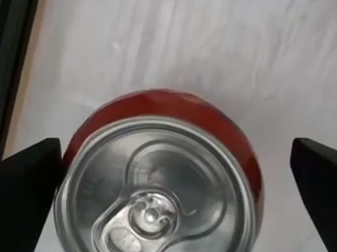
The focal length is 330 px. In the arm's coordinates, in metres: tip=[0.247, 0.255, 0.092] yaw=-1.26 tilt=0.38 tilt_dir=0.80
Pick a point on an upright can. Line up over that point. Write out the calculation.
Upright can: pixel (159, 192)
Where the gripper would land: (172, 151)
Gap right in the image ≈ -0.003 m
Gap up in the image ≈ -0.010 m
Image right, in the arm's axes = (cos(yaw), sin(yaw)) = (cos(-1.26), sin(-1.26)) = (0.306, -0.952)
Image up, in the arm's axes = (-sin(yaw), cos(yaw)) = (0.952, 0.306)
Move = gap right × image right + gap up × image up = -0.003 × (0.306, -0.952) + (-0.010) × (0.952, 0.306) = (-0.010, 0.000) m
Target = tip + move = (0.247, 0.255) + (-0.010, 0.000) = (0.237, 0.255) m
Distance to move = √((-0.010)² + 0.000²) = 0.010 m
Lined up already (within 0.02 m)? 0.010 < 0.02, so yes
